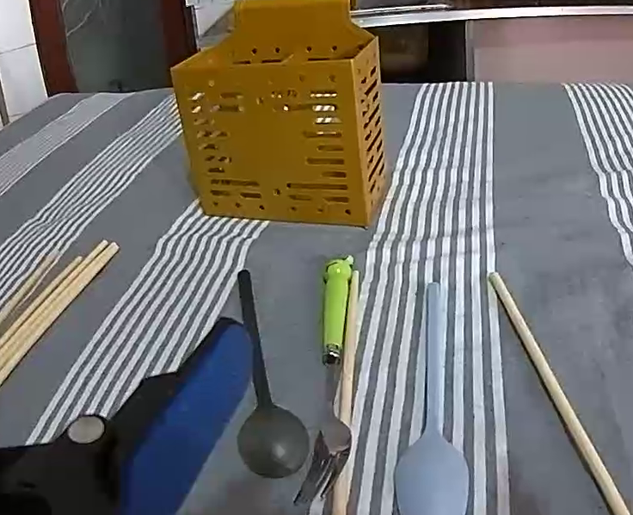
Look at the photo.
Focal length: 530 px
Work out how far the dark spoon at x=266, y=410 is from the camera's viewpoint. [centimetres]
I'd estimate 27.5cm.

Quick one: the green-handled fork at x=334, y=356 or the pale blue spatula at x=433, y=425, which is farther out from the camera?
That's the green-handled fork.

How far into the scene is the spot at x=349, y=195, counting from the camera in centimetres?
It's about 39.3cm away.

Estimate how far from the lens the spot at x=405, y=57 is. [centimetres]
Around 119.7cm.

How long would a straight line from the dark spoon at x=266, y=410 to the pale blue spatula at x=433, y=425 be in centimetres?
About 8.7cm apart.

Depth to the spot at x=116, y=394, please. [centimetres]
Approximately 29.9cm.

Distance, the green-handled fork at x=334, y=356 to the spot at x=405, y=57 in centimetres?
Around 106.8cm.

Which of these is closer to the viewer: the spot at x=256, y=88 or the spot at x=181, y=400?
The spot at x=181, y=400 is nearer.

